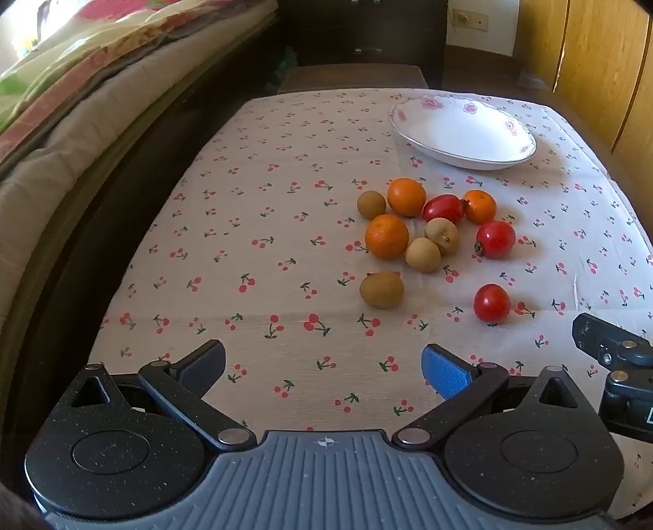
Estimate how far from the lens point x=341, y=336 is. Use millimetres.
207 millimetres from the camera.

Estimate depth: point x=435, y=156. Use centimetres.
Looks like 28.6 centimetres.

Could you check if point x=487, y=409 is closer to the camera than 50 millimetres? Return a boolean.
False

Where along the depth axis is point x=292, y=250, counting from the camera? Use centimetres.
About 25.4 centimetres.

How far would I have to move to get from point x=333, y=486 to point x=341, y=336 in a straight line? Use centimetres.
That's roughly 16.1 centimetres.

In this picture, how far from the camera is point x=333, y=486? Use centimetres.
Point x=333, y=486 sits about 4.6 centimetres away.

